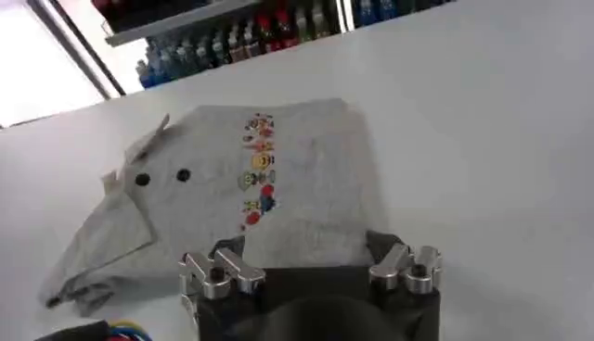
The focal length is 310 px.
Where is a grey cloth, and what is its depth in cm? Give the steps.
Location: (158, 221)
Edges: (87, 220), (360, 171)
Span in the image = √((360 - 87)² + (220 - 171)²) = 277 px
Real span ≈ 25.4 cm
Distance from the camera = focal length · real span / span in the image = 310 · 25.4 / 277 = 28.4 cm
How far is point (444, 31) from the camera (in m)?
0.428
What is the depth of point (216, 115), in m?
0.349
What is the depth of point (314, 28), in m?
1.248
